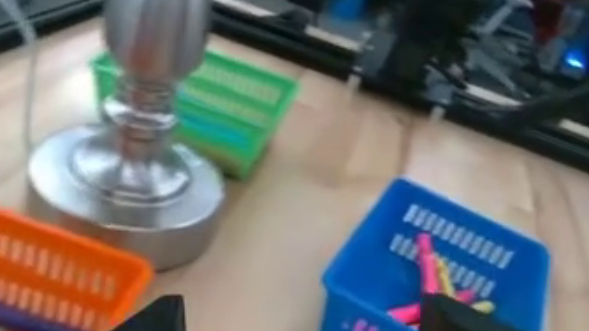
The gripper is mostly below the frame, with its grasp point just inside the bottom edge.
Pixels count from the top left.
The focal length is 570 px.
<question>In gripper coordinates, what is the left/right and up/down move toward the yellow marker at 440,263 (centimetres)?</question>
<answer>Right by 11.8 centimetres / down by 10.5 centimetres.</answer>
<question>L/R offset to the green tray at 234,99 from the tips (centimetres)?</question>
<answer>Left by 3.1 centimetres.</answer>
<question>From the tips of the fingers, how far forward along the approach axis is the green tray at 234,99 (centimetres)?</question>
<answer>43.6 centimetres.</answer>
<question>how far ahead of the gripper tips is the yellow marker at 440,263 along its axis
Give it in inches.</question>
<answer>10.6 inches.</answer>
